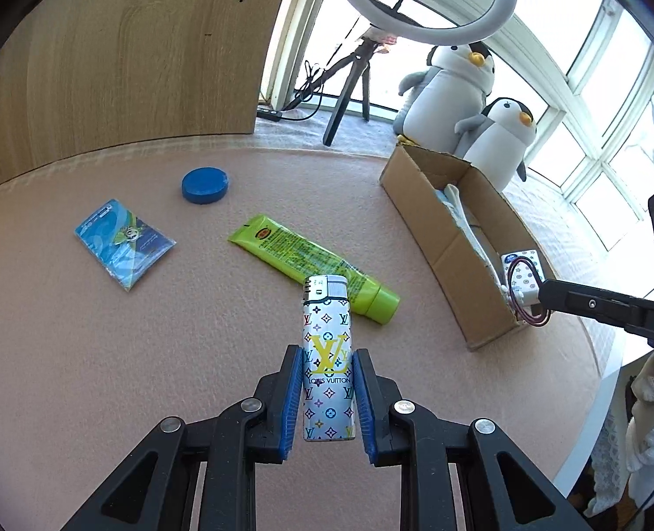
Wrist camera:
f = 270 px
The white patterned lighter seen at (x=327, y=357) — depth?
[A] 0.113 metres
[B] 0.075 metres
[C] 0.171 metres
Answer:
A
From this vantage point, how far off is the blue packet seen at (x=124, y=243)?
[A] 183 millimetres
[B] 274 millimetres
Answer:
A
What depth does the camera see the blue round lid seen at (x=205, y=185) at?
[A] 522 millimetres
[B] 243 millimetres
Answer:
B
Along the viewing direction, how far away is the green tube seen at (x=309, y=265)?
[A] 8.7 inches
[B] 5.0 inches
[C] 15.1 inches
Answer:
A
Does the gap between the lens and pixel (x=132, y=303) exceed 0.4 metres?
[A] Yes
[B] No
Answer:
B
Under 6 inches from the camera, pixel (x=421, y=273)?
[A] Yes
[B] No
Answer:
B
